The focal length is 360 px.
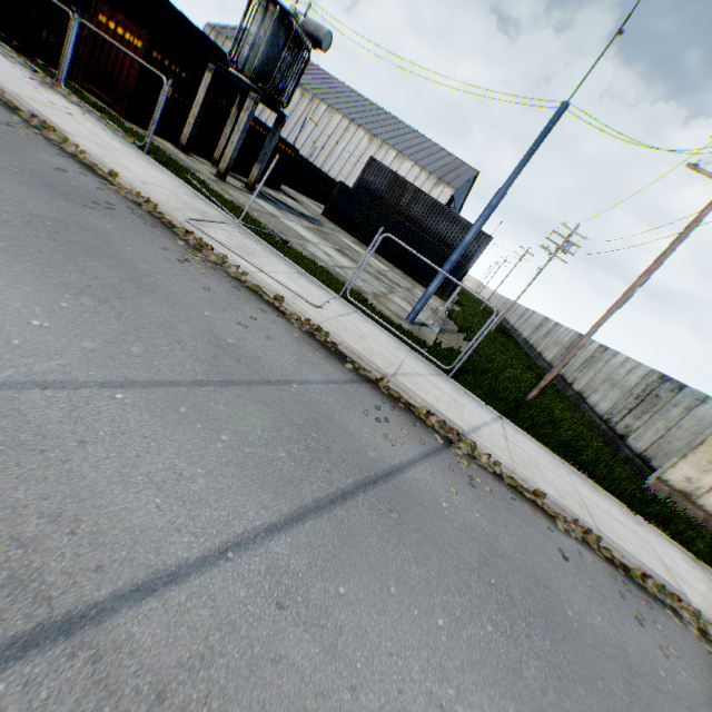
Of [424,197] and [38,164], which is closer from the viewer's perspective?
[38,164]

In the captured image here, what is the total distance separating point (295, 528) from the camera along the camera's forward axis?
319cm

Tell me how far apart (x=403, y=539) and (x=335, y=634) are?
4.60 feet

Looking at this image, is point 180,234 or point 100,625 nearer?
point 100,625

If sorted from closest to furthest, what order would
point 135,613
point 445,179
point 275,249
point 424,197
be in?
point 135,613, point 275,249, point 424,197, point 445,179

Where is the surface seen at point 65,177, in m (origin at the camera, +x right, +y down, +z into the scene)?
(-5.43, -3.33, 6.65)

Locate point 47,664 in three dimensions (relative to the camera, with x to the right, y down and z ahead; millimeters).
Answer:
(-1509, 1509, 1740)

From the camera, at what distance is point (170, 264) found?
6172mm

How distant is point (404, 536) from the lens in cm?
390

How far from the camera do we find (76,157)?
25.9 feet

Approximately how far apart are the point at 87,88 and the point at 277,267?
12850mm

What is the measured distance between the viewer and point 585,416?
16141 mm

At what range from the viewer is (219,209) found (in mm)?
10602

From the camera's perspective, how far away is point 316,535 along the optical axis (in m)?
3.26

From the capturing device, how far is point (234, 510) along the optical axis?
300 cm

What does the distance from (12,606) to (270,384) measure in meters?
3.23

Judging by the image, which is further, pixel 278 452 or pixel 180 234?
pixel 180 234

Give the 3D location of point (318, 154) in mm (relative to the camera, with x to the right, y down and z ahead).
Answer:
(-5647, -30593, 53938)

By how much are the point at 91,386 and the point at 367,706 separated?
10.9 ft

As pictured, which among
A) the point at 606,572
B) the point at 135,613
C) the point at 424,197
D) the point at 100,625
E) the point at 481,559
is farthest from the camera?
the point at 424,197

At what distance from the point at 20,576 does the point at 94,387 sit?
1651 mm

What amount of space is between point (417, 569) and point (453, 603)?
0.45 metres

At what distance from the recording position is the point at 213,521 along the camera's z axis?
2.81m
